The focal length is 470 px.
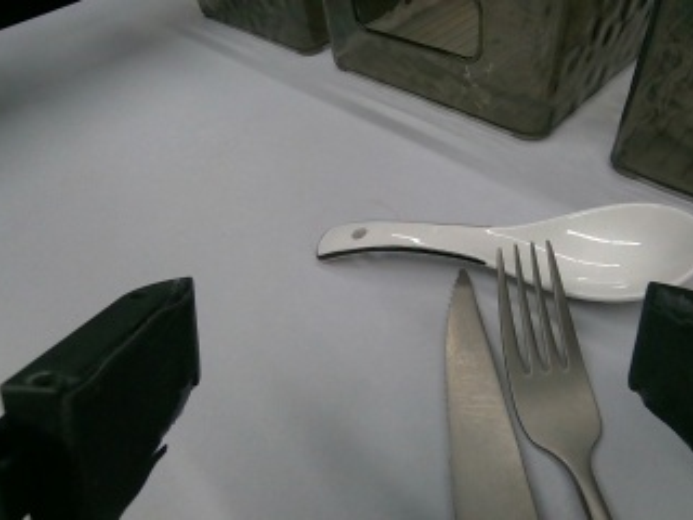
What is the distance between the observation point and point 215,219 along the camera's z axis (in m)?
0.22

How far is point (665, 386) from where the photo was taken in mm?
76

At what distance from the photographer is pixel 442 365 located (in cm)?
15.2

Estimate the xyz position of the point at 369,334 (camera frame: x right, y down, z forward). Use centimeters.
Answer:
(0.8, 2.6, 16.5)

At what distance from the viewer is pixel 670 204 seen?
0.18 meters

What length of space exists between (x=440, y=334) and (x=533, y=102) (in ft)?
0.38

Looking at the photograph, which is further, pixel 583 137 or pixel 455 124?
pixel 455 124

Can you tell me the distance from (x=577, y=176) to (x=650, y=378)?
138 millimetres

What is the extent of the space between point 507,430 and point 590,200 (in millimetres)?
104

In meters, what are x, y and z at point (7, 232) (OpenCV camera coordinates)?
(-0.173, -0.014, 0.247)

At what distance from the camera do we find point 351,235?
0.18 m

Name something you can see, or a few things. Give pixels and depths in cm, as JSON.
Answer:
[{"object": "steel fork", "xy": [544, 358], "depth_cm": 14.7}, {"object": "white ceramic soup spoon", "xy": [559, 243], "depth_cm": 16.6}, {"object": "steel table knife", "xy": [481, 423], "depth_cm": 13.7}]

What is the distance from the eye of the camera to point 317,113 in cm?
26.6

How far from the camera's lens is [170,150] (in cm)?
26.9

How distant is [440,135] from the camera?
23.2 centimetres

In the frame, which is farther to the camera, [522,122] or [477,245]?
[522,122]

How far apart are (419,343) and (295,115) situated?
16.4 centimetres

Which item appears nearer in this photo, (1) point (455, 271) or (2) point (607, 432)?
(2) point (607, 432)
